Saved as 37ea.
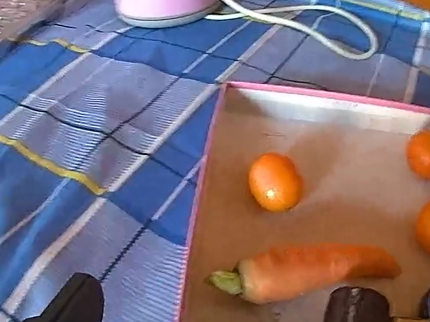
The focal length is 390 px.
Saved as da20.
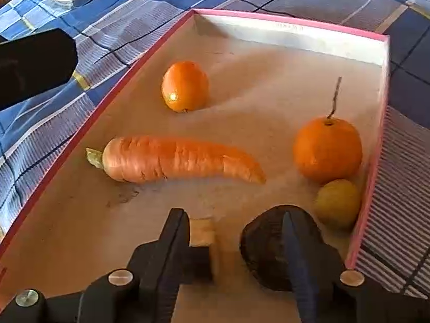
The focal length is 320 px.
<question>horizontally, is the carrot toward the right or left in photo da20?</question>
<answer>left</answer>
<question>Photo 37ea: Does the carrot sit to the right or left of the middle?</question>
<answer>right</answer>
